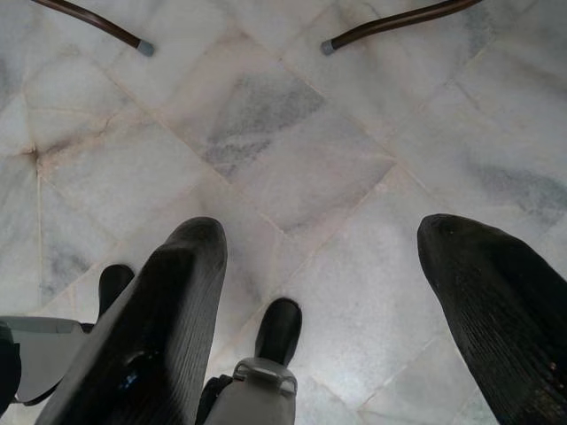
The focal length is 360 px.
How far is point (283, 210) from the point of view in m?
0.681

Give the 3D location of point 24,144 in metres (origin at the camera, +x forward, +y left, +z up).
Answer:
(0.732, 0.537, 0.133)

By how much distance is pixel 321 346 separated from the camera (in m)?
0.647

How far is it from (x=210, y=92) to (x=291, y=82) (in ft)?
0.547

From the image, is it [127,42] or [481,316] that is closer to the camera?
[481,316]

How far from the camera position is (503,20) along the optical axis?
0.712m

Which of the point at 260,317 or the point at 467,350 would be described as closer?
the point at 467,350

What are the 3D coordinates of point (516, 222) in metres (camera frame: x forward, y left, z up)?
(0.656, -0.427, -0.025)

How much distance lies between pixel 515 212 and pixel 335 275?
35.3 centimetres

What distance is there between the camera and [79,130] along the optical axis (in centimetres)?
72.9

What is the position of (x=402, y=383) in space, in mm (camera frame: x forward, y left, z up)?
(635, -211, -312)

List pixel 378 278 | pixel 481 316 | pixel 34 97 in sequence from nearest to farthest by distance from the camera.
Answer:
pixel 481 316, pixel 378 278, pixel 34 97

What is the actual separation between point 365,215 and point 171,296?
2.067ft

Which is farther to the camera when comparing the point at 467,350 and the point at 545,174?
the point at 545,174

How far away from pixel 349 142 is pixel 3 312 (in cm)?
74.5

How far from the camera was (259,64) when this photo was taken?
0.727m

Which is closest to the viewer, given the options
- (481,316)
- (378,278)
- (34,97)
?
(481,316)

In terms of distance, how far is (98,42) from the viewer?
754 millimetres

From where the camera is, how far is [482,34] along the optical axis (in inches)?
27.89

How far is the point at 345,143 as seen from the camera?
2.267 feet

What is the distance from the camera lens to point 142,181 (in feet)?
2.321

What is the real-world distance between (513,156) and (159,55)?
0.733 m

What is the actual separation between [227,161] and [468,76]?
501 millimetres
